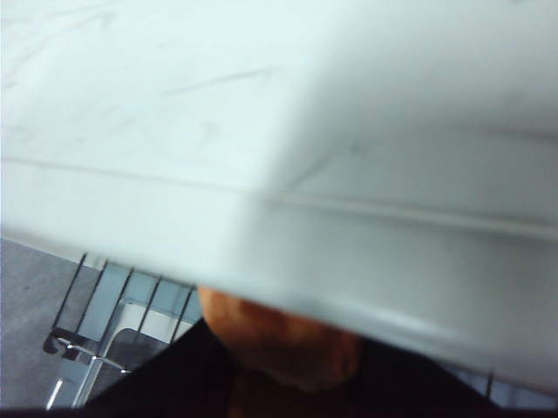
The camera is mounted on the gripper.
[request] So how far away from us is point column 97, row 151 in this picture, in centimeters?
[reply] I'd say 7.8 cm.
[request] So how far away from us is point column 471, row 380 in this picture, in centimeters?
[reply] I'd say 17.3 cm.
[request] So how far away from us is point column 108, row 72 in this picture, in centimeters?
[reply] I'd say 8.4 cm.
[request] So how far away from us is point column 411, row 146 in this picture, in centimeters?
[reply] I'd say 5.6 cm.
